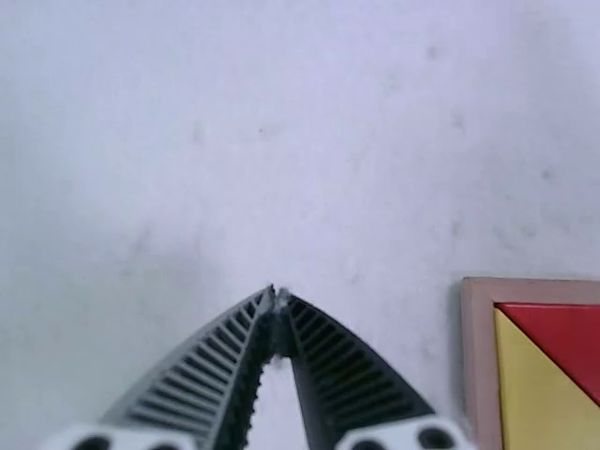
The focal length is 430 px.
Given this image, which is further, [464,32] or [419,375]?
[464,32]

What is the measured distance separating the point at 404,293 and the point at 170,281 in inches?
3.39

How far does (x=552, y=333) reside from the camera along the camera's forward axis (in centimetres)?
15.2

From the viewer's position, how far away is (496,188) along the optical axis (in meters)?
0.168

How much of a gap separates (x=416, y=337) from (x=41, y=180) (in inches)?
5.90

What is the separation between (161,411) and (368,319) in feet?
0.290

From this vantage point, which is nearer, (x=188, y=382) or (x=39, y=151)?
(x=188, y=382)

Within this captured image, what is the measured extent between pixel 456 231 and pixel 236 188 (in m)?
0.085

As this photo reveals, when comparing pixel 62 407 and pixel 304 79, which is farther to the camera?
pixel 304 79

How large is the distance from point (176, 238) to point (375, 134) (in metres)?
0.087

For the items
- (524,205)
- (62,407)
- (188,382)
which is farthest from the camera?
(524,205)

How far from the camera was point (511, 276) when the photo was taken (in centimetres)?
16.2

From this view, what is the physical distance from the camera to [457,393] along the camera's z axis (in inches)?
6.01

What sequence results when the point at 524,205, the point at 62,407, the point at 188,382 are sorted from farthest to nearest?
the point at 524,205 > the point at 62,407 > the point at 188,382

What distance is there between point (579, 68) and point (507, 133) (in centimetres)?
4.5

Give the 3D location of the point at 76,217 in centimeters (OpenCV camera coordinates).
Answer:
(-7.9, -0.1, 15.7)

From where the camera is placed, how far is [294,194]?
163 mm

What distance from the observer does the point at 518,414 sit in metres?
0.145

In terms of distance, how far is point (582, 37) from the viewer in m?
0.181

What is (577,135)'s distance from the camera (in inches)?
6.86

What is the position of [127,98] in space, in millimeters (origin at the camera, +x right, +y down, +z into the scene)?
(-63, -47, 166)

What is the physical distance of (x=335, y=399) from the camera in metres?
0.089

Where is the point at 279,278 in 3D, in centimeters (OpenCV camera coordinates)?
(-0.4, 2.2, 15.7)
